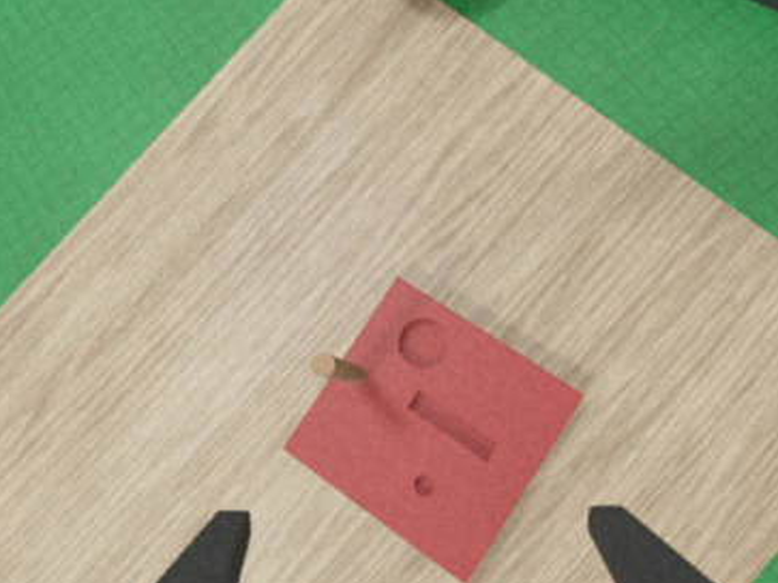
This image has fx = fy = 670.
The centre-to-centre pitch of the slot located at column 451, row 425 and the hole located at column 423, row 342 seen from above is 1.3 inches.
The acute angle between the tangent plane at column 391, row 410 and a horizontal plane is 0 deg.
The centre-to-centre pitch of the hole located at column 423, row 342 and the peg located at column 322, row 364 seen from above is 1.1 inches.
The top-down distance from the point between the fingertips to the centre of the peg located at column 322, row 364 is 1.9 inches.
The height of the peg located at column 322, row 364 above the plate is 2.6 inches.
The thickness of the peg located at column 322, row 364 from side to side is 0.3 inches.
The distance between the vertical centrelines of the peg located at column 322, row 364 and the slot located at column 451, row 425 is 1.6 inches.
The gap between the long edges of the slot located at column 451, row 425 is 0.3 inches.
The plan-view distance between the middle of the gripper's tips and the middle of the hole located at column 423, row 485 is 0.5 inches.
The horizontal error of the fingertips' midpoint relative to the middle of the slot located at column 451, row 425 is 0.6 inches.
